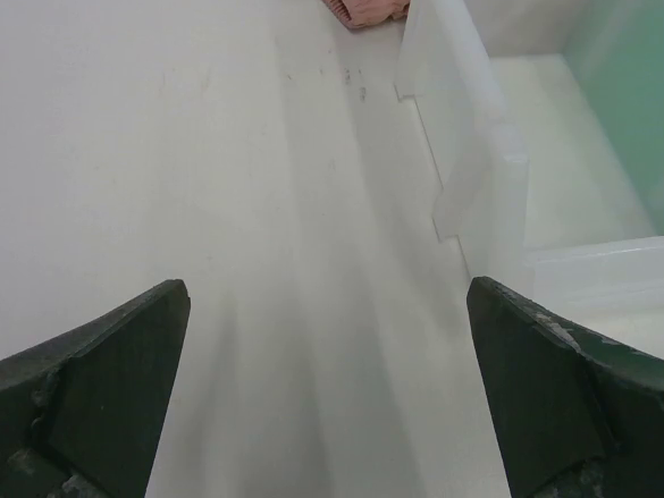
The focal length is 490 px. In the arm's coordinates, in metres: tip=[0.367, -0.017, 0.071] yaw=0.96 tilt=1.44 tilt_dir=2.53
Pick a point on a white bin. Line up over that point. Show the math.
White bin: at (615, 118)
Spot straight below the gripper: (327, 352)
Gap right in the image ≈ 0.152 m
Gap up in the image ≈ 0.122 m
Image right, in the arm's axes = (cos(yaw), sin(yaw)) = (cos(0.96), sin(0.96)) = (0.574, 0.819)
Image up, in the arm's axes = (-sin(yaw), cos(yaw)) = (-0.819, 0.574)
Move = gap right · image right + gap up · image up = 0.152 · (0.574, 0.819) + 0.122 · (-0.819, 0.574) = (-0.013, 0.195) m
New position = tip + move = (0.367, -0.017) + (-0.013, 0.195) = (0.354, 0.178) m
Length of the move = √((-0.013)² + 0.195²) = 0.195 m
Lined up already (within 0.02 m)? 0.195 ≥ 0.02, so no
